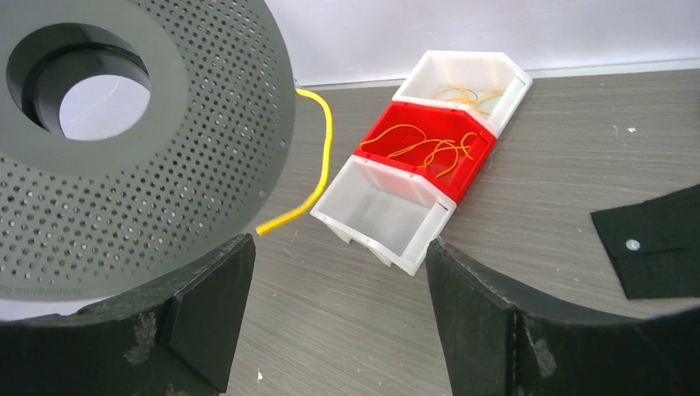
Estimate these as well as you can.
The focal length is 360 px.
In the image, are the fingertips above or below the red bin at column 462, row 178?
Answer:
Below.
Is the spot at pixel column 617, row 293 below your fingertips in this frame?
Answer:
Yes.
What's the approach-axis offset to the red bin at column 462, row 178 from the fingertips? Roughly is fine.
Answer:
11 in.
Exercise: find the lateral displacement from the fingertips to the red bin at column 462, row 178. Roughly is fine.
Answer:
Right by 7 in.
